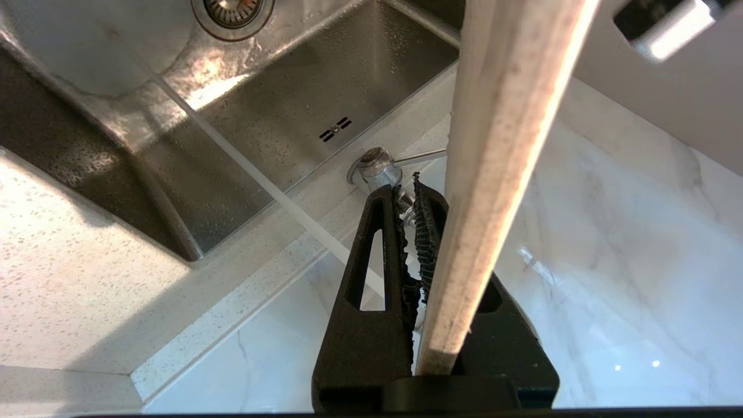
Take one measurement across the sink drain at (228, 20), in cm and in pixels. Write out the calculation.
Real size ~ 9.5 cm
Edges: (197, 20), (267, 20)
Apparent size = 267 - 197 = 70 px
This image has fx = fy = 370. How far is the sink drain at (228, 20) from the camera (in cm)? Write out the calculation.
Distance = focal length * real size / apparent size = 370 * 9.5 / 70 = 50.2 cm
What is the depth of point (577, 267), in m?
0.519
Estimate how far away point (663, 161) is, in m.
0.588
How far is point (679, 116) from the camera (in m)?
0.585
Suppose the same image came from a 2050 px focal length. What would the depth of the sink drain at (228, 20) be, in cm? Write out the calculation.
Distance = focal length * real size / apparent size = 2050 * 9.5 / 70 = 278.2 cm
